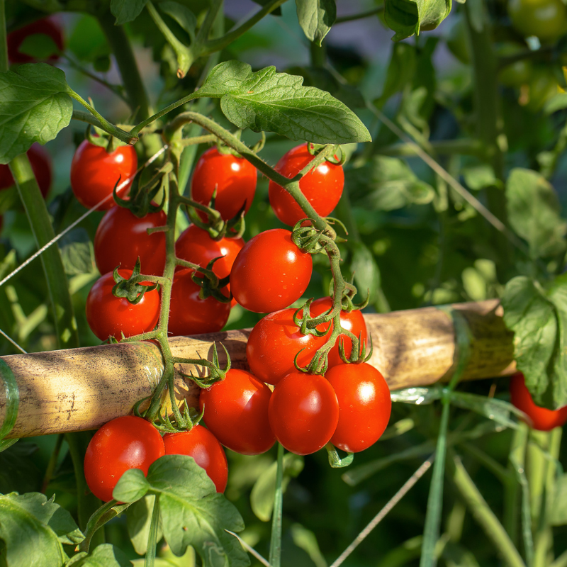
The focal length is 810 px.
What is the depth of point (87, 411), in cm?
32.3
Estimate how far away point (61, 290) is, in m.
0.391
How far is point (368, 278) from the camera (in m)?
0.453
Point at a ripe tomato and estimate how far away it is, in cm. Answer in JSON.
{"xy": [120, 453], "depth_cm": 31.4}
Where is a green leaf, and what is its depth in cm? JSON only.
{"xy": [281, 105], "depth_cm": 31.4}
